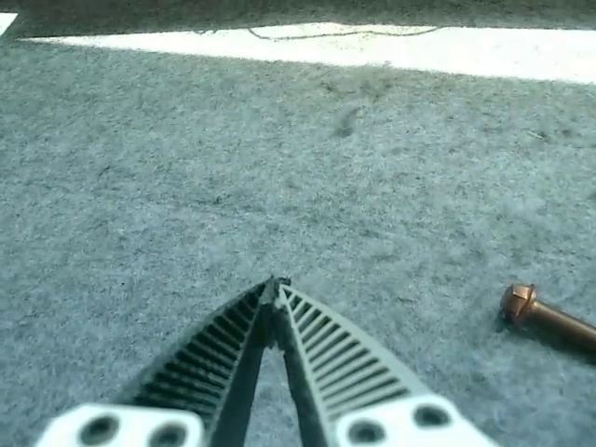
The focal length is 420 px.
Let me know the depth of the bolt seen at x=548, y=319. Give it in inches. about 7.3 inches
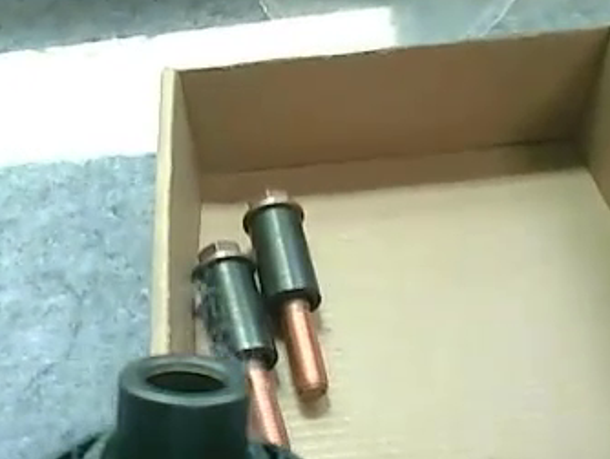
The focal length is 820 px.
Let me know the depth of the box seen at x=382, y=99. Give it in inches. about 11.5 inches
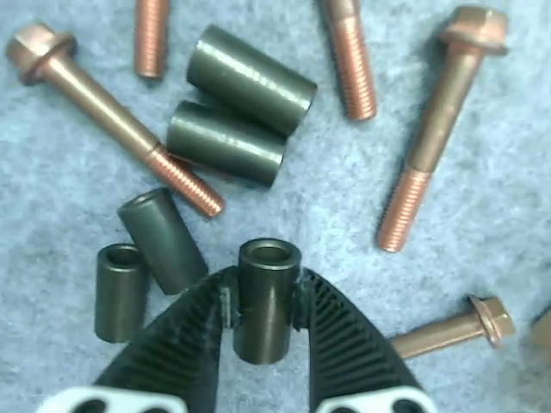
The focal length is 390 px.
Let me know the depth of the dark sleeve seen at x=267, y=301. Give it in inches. about 4.5 inches
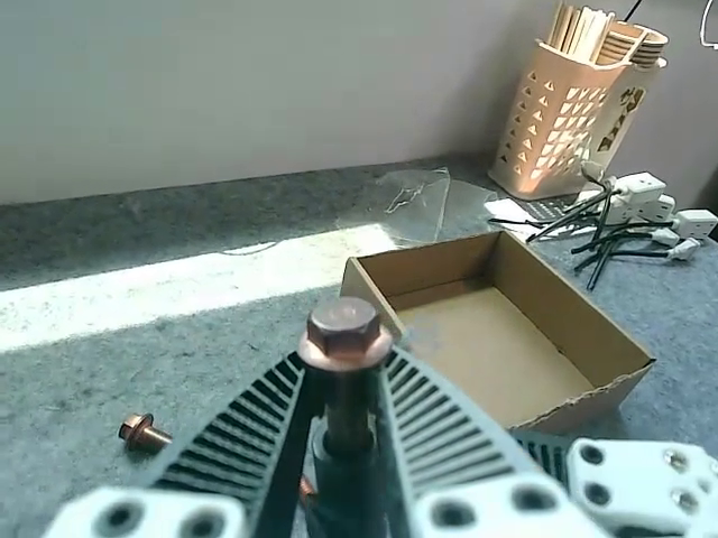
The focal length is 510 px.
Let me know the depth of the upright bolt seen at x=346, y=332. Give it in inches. about 4.4 inches
